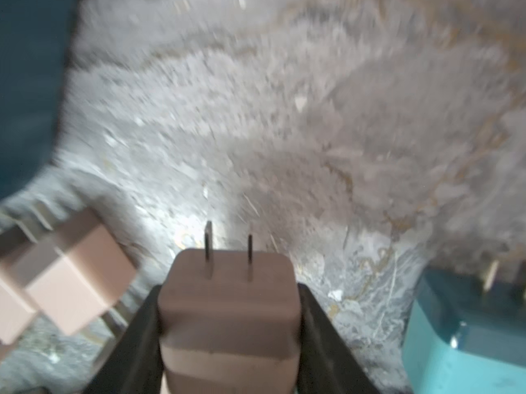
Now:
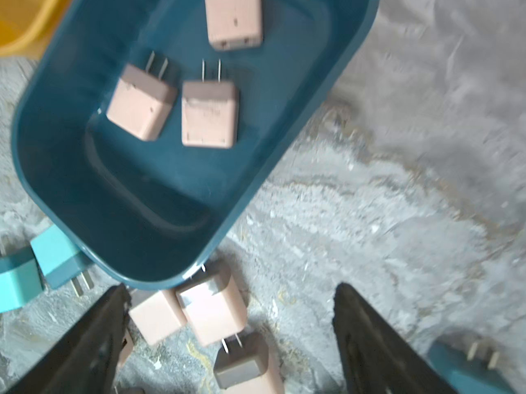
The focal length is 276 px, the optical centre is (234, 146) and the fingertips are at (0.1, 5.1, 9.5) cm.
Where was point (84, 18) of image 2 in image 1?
out of view
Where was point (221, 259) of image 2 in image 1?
[88, 207]
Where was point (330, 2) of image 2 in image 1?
out of view
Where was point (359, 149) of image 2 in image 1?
out of view
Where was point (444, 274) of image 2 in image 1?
[432, 153]
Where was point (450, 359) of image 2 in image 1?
[453, 297]
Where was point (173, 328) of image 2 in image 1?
[25, 316]
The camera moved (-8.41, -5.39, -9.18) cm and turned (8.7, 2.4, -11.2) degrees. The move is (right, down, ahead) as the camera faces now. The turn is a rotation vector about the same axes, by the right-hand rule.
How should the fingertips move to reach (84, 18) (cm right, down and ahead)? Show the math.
Match in image 1: out of view, so can't triangulate
Depth ≈ 18.8 cm
Right of the camera ≈ -10.2 cm
Down from the camera ≈ -8.1 cm
From the fingertips = (right, down, depth) - fingertips = (-10.2, -8.1, 18.8) - (0.1, 5.1, 9.5) = (-10.3, -13.2, 9.3) cm
Would the fingertips close on that exact spot? no
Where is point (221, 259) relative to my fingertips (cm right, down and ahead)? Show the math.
Match in image 1: (88, 207)
Lens distortion: small
With the camera's turn undone = (88, 207) rotated by (-8.7, -2.4, 11.2) degrees = (53, 221)
Shift in x = 53 - 221 = -168 px
Pixels from centre = 53 - 234 = -181 px
Depth = (focal length * move right - pixels from centre * move ahead) / shift = (276 * (-8.41) - (-181) * (-9.18)) / (-168) = (-2321.16 - 1661.58) / (-168) = -3982.74 / (-168) = 23.7 cm
Right of the camera ≈ -1.2 cm
Down from the camera ≈ 9.1 cm
From the fingertips = (right, down, depth) - fingertips = (-1.2, 9.1, 23.7) - (0.1, 5.1, 9.5) = (-1.3, 4.0, 14.2) cm
Would the fingertips close on that exact spot? no
